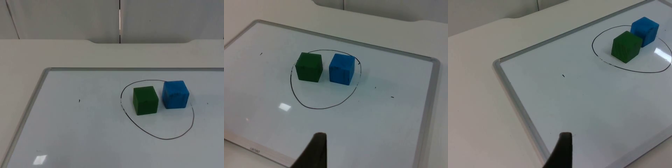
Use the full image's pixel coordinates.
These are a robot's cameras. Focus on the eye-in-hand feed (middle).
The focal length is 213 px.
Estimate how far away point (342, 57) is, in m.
0.50
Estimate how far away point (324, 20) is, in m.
0.71
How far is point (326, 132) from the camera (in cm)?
42.9
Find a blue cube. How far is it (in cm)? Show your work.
Position in the image: (342, 68)
Edge pixels: (338, 83), (344, 54)
Apparent span = sqrt((344 - 338)^2 + (83 - 54)^2) = 30 px
Actual span ≈ 6.9 cm
Depth = focal length * actual span / apparent span = 213 * 6.9 / 30 = 49.0 cm
